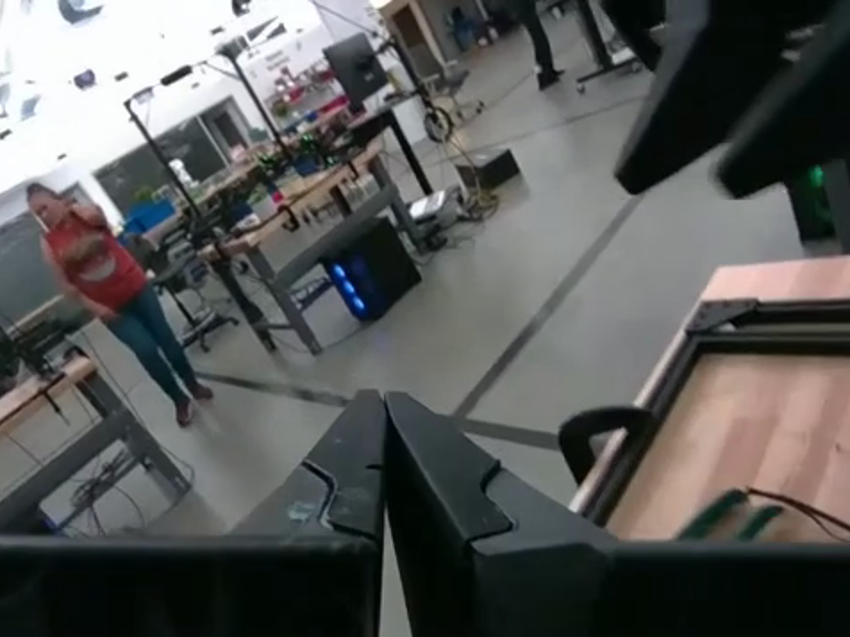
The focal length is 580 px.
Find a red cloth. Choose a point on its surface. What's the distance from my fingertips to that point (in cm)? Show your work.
Where the fingertips would meet: pixel (393, 427), depth ≈ 11.0 cm
Red cloth: pixel (104, 270), depth ≈ 351.8 cm
Ahead = object depth − fingertip depth = 351.8 − 11.0 = 340.8 cm
Right of the fingertips ≈ -144.1 cm
Down from the fingertips ≈ -36.1 cm
Distance = √(ahead² + right² + down²) = √(340.8² + (-144.1)² + (-36.1)²) = 371.8 cm
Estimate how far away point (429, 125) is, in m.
5.068
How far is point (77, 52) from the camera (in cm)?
459.8
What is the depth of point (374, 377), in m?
3.101
